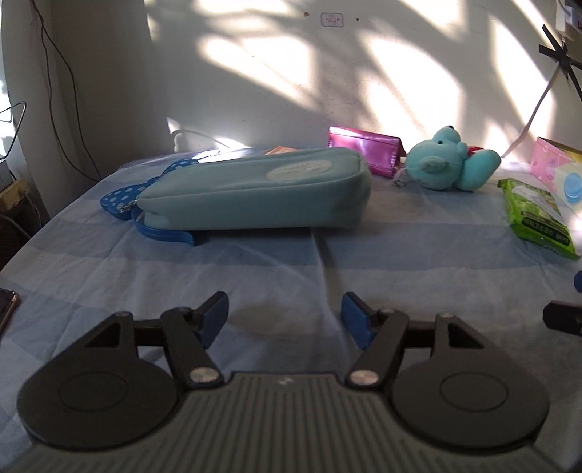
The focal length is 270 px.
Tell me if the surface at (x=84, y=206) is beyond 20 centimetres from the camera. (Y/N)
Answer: Y
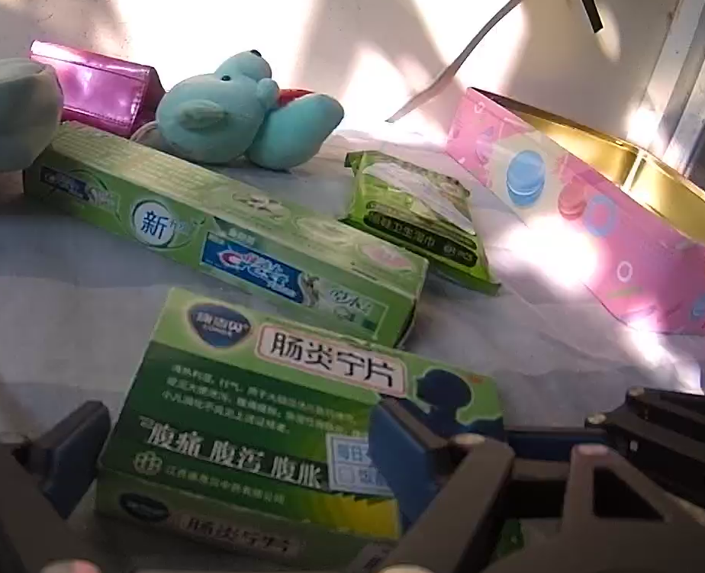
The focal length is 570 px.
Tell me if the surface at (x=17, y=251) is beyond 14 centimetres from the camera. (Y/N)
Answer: Y
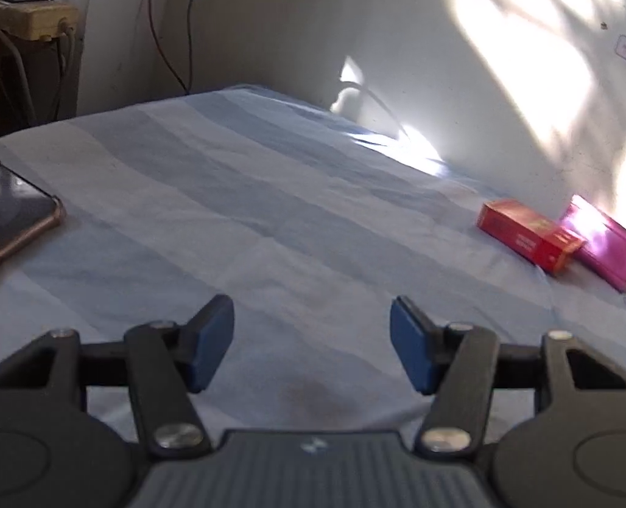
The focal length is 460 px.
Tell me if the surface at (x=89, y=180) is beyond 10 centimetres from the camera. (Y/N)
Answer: Y
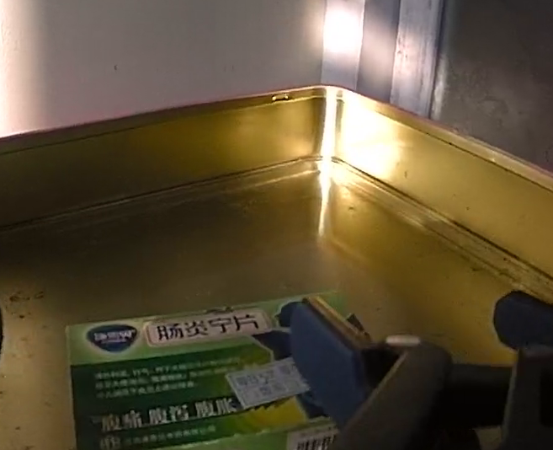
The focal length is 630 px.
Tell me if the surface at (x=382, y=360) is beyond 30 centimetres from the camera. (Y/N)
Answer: N
